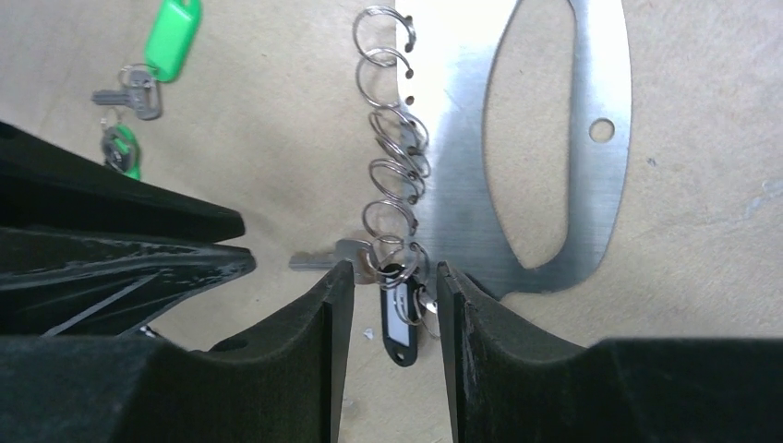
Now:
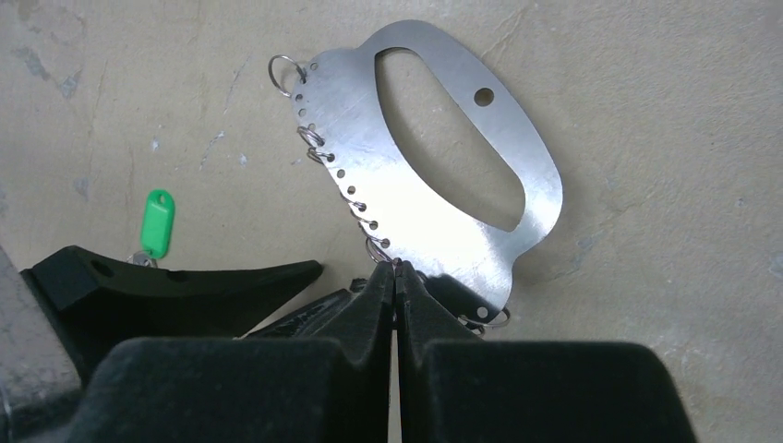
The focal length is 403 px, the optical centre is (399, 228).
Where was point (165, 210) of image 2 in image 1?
[188, 18]
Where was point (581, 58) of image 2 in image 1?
out of view
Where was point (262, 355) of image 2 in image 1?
on the gripper
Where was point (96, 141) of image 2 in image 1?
out of view
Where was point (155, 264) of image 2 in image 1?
[158, 89]
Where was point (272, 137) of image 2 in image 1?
out of view
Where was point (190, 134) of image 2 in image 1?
out of view
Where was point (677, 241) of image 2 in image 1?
out of view
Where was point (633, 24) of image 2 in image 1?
out of view
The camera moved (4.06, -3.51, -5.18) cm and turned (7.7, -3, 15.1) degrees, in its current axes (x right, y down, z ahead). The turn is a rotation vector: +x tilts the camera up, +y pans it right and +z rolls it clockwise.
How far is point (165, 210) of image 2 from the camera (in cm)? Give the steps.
Same point in image 1: (188, 18)
Lens distortion: small
Without the rotation = (188, 18) rotated by (-7.7, 3, -15.1) degrees = (187, 140)
Parallax in y = 140 - 210 = -70 px
Pixels from centre = 140 - 228 = -88 px
Depth = (focal length × move down - pixels from centre × move ahead) / parallax = (403 × (-3.51) - (-88) × (-5.18)) / (-70) = (-1414.53 - 455.84) / (-70) = -1870.37 / (-70) = 26.7 cm
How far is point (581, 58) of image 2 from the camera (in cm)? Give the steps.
Same point in image 1: out of view, so can't triangulate
Depth ≈ 16.3 cm
